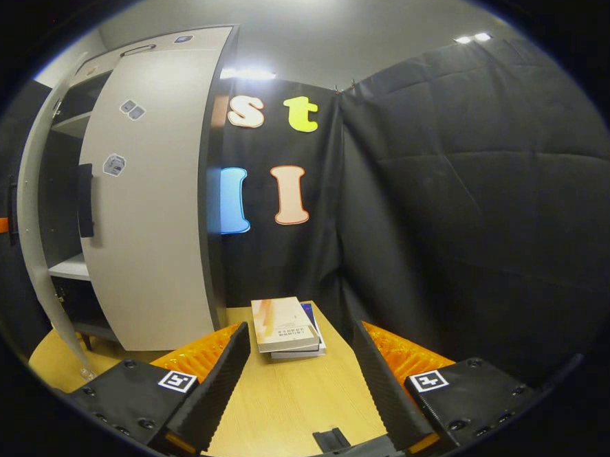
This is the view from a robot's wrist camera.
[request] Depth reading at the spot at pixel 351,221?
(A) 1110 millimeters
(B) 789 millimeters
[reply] A
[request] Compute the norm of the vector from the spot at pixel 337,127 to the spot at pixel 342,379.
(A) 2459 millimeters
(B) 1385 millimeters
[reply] B
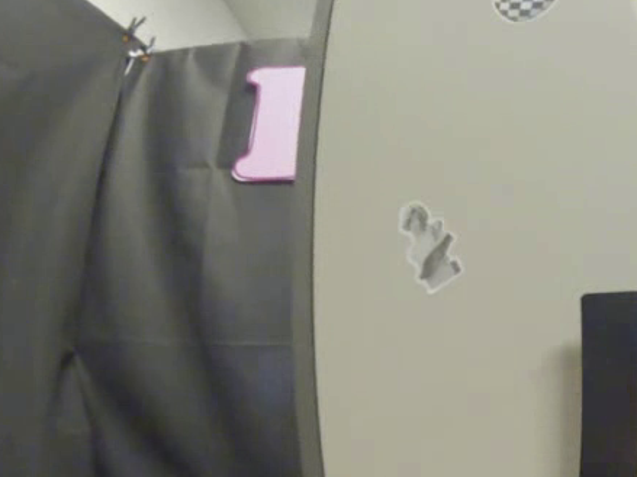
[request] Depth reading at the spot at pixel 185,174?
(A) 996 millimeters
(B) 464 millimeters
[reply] A
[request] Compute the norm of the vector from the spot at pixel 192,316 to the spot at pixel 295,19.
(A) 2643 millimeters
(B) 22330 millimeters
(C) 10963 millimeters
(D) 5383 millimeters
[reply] A
